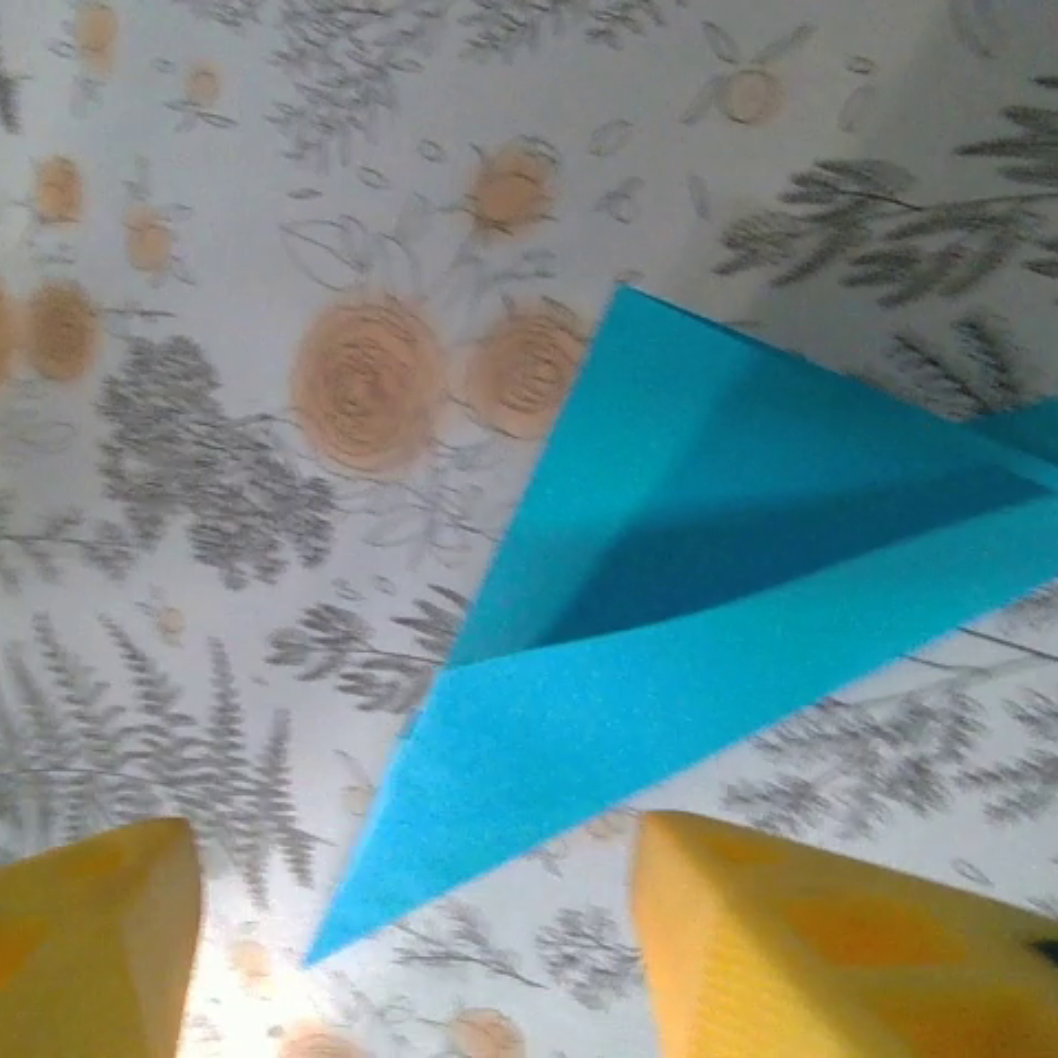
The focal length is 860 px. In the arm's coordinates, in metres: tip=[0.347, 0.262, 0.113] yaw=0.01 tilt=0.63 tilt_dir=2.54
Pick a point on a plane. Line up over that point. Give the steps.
Plane: pixel (732, 596)
Spot straight below the gripper: (619, 688)
Error right in the picture: about 0.019 m
Error up in the picture: about 0.019 m
Picture right, in the arm's axes = (cos(yaw), sin(yaw)) = (cos(0.01), sin(0.01)) = (1.000, 0.010)
Picture up, in the arm's axes = (-sin(yaw), cos(yaw)) = (-0.010, 1.000)
Move = error right * picture right + error up * picture up = 0.019 * (1.000, 0.010) + 0.019 * (-0.010, 1.000) = (0.019, 0.019) m
Target = tip + move = (0.347, 0.262) + (0.019, 0.019) = (0.366, 0.281) m
Length of the move = sqrt(0.019^2 + 0.019^2) = 0.027 m
Lined up before moving (within 0.02 m)? 0.027 >= 0.02, so no
